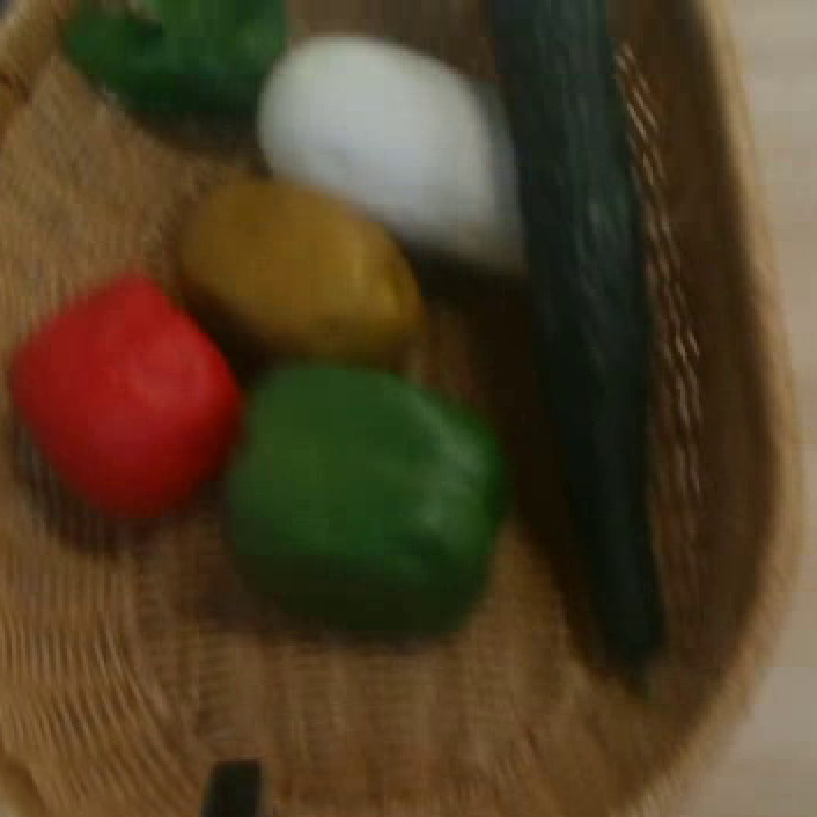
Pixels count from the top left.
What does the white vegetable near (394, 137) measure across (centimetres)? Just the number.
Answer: 5.5
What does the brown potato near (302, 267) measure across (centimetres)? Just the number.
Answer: 5.2
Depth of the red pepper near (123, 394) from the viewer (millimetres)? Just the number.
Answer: 426
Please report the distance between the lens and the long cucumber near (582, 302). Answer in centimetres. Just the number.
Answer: 41.8
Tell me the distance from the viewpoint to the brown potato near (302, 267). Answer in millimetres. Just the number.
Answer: 444
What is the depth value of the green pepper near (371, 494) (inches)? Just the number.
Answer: 16.1
